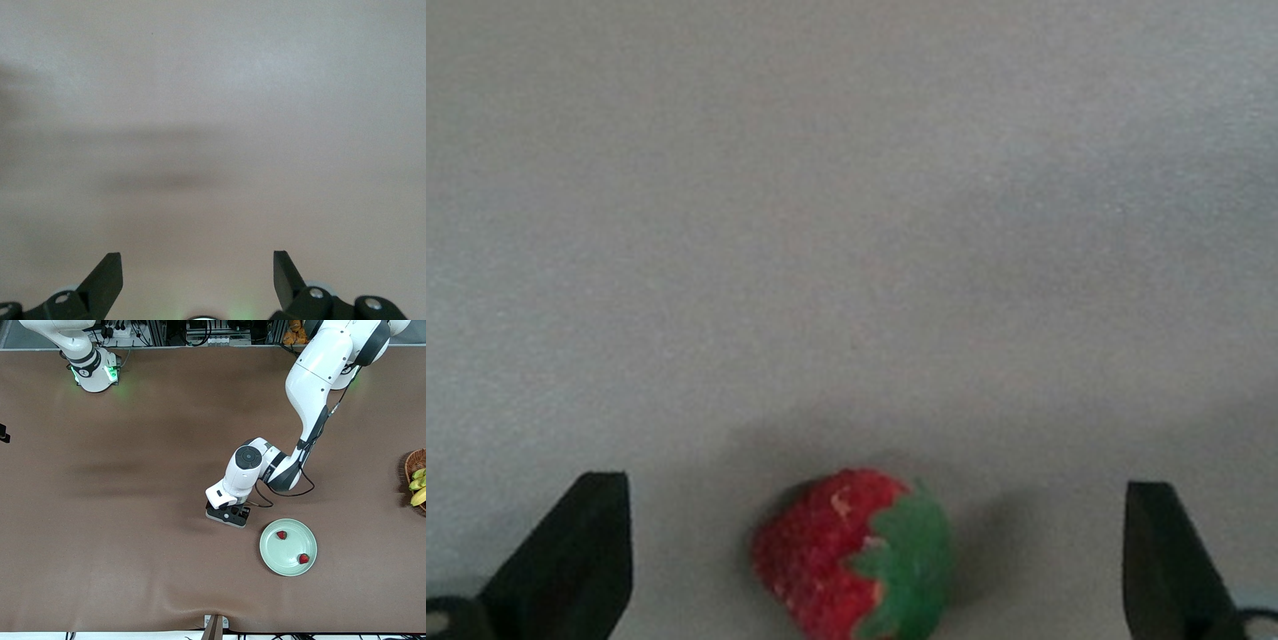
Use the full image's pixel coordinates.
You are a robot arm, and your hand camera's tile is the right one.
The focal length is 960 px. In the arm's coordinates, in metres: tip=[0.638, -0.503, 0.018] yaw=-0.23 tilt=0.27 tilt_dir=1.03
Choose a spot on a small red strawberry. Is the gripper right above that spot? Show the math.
Small red strawberry: at (852, 562)
Where the gripper would land: (877, 541)
Offset right in the picture ≈ -0.004 m
Offset up in the picture ≈ -0.003 m
Picture right, in the arm's axes = (cos(yaw), sin(yaw)) = (cos(-0.23), sin(-0.23)) = (0.974, -0.228)
Picture up, in the arm's axes = (-sin(yaw), cos(yaw)) = (0.228, 0.974)
Move = offset right * picture right + offset up * picture up = -0.004 * (0.974, -0.228) + (-0.003) * (0.228, 0.974) = (-0.005, -0.002) m
New position = tip + move = (0.638, -0.503) + (-0.005, -0.002) = (0.633, -0.505) m
Distance to move = sqrt((-0.005)^2 + (-0.002)^2) = 0.005 m
Lined up (within 0.02 m)? 0.005 < 0.02, so yes
